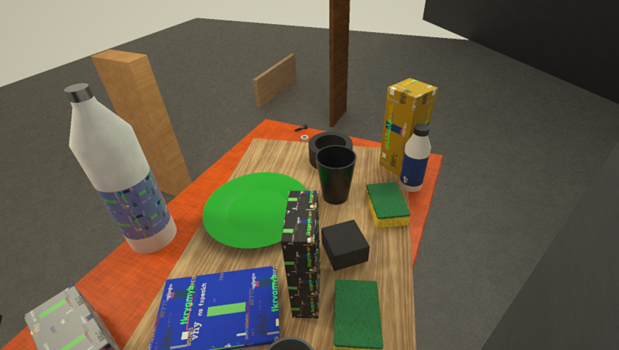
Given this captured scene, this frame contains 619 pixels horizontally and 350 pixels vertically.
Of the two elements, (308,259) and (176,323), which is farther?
(176,323)

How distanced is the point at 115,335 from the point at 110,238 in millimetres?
1537

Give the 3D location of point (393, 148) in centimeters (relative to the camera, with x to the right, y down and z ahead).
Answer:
(18.9, -6.0, 72.6)

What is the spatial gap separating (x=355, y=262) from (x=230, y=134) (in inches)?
87.46

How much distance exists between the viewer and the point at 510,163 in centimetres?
215.3

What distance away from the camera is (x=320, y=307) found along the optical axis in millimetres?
506

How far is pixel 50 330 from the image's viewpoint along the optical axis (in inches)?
16.61

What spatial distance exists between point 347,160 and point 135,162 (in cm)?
39.2

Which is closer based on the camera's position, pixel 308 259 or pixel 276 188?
pixel 308 259

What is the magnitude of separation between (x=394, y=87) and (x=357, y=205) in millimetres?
258

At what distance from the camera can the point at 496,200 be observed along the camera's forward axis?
1889mm

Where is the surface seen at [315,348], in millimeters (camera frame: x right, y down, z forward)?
(9, 248, 458)

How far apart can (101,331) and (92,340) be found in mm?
14

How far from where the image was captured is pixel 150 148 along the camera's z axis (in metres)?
1.829

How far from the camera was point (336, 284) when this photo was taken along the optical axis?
505 mm

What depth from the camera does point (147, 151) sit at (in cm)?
186.1

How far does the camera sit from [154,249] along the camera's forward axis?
605mm

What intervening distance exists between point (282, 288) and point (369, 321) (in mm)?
153

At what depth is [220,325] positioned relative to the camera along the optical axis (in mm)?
481

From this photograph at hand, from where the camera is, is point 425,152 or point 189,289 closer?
point 189,289

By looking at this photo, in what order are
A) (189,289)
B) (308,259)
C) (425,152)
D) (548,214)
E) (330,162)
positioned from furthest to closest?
(548,214) > (330,162) > (425,152) > (189,289) > (308,259)

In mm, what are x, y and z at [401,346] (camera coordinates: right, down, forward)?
(131, 244, 455)

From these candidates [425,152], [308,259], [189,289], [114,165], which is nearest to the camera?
[308,259]
